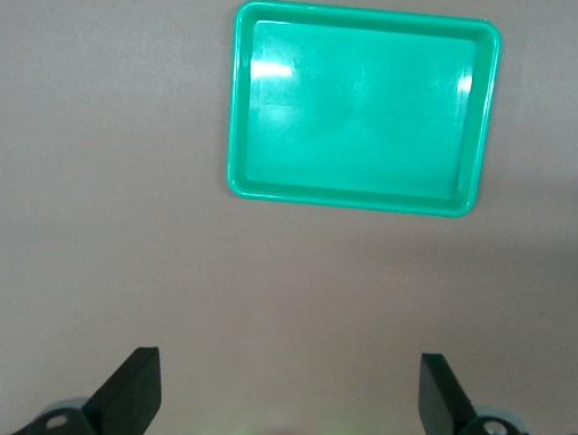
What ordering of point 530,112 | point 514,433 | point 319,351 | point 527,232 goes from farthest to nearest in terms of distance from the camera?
point 319,351 > point 527,232 > point 530,112 > point 514,433

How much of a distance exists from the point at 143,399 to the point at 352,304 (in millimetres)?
538

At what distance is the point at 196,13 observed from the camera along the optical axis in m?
0.579

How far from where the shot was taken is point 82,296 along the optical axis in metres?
0.685

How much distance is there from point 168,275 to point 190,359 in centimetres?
13.9

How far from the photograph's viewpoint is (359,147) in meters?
0.602

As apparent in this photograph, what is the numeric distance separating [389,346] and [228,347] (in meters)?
0.246

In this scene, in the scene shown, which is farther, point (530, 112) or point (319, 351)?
point (319, 351)

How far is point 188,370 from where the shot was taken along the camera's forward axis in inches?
27.62

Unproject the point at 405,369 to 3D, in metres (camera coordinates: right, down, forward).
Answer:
(0.180, 0.234, 0.674)

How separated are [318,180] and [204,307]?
257mm

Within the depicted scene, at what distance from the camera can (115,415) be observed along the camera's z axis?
0.122m

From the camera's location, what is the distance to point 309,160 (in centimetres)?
61.2

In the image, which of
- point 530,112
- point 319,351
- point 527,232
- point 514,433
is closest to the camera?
point 514,433

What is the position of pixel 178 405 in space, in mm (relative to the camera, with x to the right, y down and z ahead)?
(-175, 300, 718)

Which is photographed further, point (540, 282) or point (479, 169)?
point (540, 282)

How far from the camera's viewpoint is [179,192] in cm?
63.6

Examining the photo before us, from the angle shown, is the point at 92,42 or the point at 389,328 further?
the point at 389,328

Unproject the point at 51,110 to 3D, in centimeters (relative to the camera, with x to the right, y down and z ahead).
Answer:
(-32.5, -14.7, 62.3)

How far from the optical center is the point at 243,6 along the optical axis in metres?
0.549

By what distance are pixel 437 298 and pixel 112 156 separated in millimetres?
509

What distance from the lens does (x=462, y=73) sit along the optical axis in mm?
569

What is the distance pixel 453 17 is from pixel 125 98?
44.9cm
